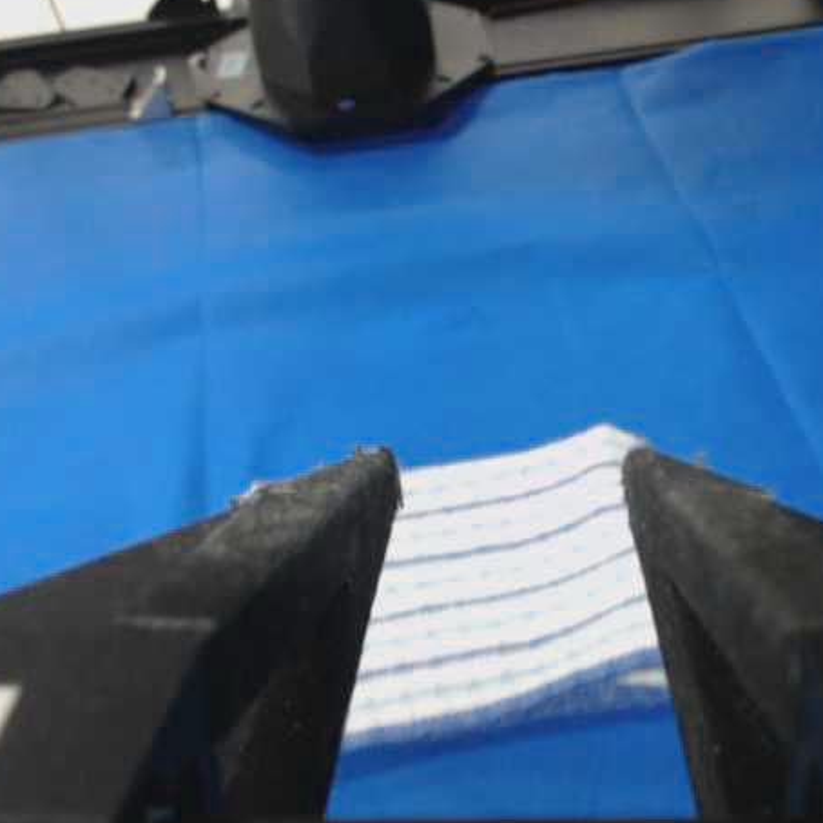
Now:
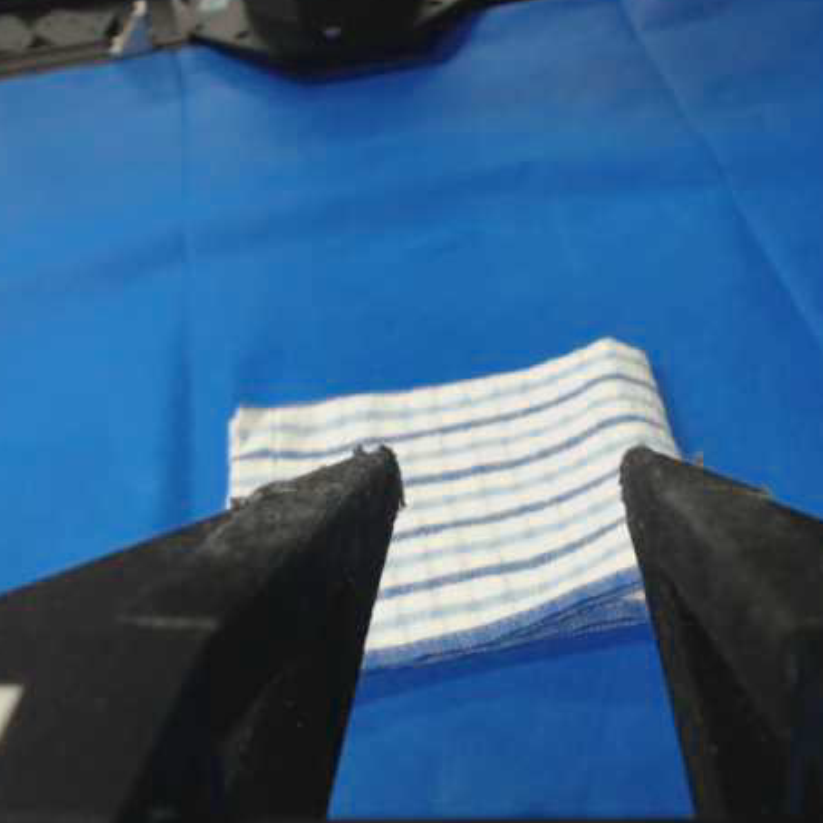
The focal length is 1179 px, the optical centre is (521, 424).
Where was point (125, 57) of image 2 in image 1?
[144, 121]
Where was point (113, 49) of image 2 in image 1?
[132, 114]
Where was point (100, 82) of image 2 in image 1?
[117, 145]
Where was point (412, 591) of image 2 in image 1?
[416, 669]
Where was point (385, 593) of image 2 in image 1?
[390, 667]
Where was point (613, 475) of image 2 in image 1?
[608, 561]
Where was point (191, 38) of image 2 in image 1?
[207, 106]
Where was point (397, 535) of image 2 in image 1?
[403, 614]
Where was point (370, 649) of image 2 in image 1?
[376, 725]
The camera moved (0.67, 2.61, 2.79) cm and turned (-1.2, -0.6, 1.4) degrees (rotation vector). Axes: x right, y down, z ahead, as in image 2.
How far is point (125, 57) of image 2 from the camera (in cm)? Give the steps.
In image 1: (144, 121)
Lens distortion: small
With the camera's turn undone = (144, 121) rotated by (1.2, 0.6, -1.4) degrees = (148, 105)
Shift in y = 105 - 57 = 48 px
Pixels from centre = 105 - 424 = -319 px
Depth = (focal length · move down - pixels from centre · move ahead) / shift = (1179 · 2.61 - (-319) · 2.79) / 48 = (3077.19 - (-890.01)) / 48 = 3967.2 / 48 = 82.6 cm
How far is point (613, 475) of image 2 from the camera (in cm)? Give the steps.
In image 1: (608, 561)
Lens distortion: small
With the camera's turn undone = (608, 561) rotated by (1.2, 0.6, -1.4) degrees = (623, 534)
Shift in y = 534 - 475 = 59 px
Pixels from centre = 534 - 424 = 110 px
Depth = (focal length · move down - pixels from centre · move ahead) / shift = (1179 · 2.61 - 110 · 2.79) / 59 = (3077.19 - 306.9) / 59 = 2770.29 / 59 = 47.0 cm
